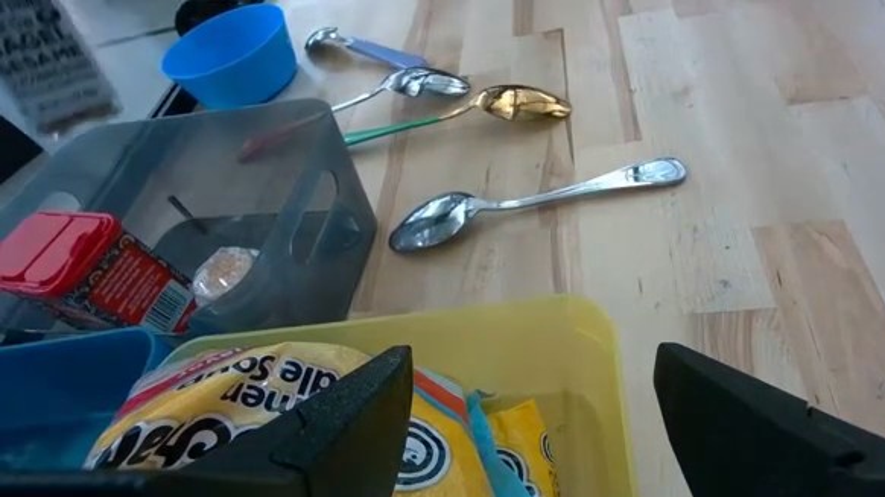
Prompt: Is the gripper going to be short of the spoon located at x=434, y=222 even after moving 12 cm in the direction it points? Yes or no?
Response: Yes.

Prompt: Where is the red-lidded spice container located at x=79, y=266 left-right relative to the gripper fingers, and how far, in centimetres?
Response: Left by 20.4 cm.

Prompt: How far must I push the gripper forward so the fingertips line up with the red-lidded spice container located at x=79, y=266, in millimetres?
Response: Approximately 120 mm.

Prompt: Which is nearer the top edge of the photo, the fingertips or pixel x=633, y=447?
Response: The fingertips.

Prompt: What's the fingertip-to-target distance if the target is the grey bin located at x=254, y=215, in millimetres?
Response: Approximately 311 mm.

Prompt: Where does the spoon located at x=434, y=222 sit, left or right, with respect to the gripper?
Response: Left.

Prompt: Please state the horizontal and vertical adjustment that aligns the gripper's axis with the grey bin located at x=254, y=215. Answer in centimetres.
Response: Left by 18.2 cm, down by 2.2 cm.

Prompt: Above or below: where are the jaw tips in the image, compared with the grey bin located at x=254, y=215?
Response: Below.

